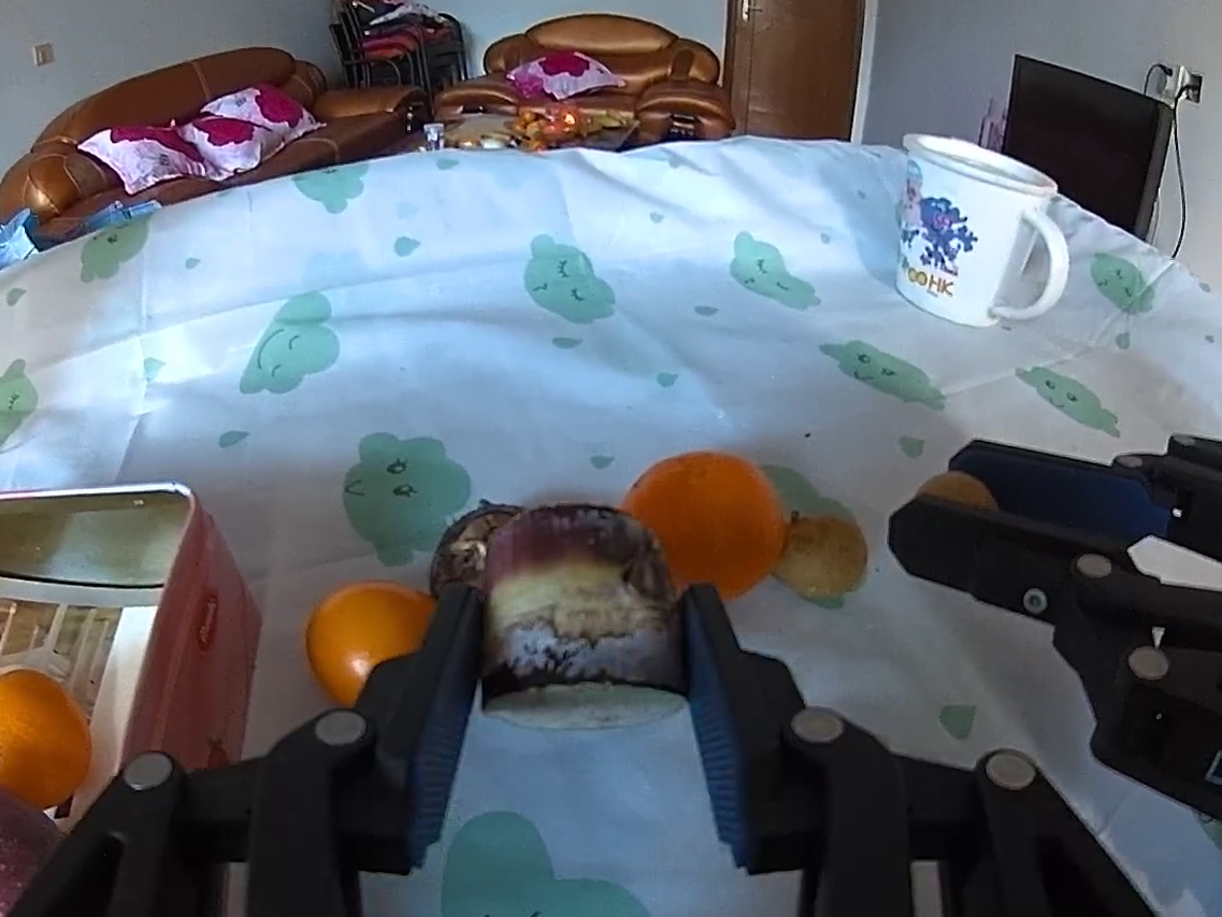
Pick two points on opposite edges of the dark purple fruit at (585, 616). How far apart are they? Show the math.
True size: about 3.1 cm
Edge pixels: (487, 616), (672, 616)
Size in the image = 672 - 487 = 185 px
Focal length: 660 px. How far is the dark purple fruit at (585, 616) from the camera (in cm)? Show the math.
Depth = focal length * true size / size in the image = 660 * 3.1 / 185 = 11.1 cm
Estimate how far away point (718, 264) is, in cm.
37.0
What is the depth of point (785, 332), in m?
0.312
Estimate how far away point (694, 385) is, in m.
0.269
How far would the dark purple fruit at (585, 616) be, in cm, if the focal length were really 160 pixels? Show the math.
Depth = focal length * true size / size in the image = 160 * 3.1 / 185 = 2.7 cm
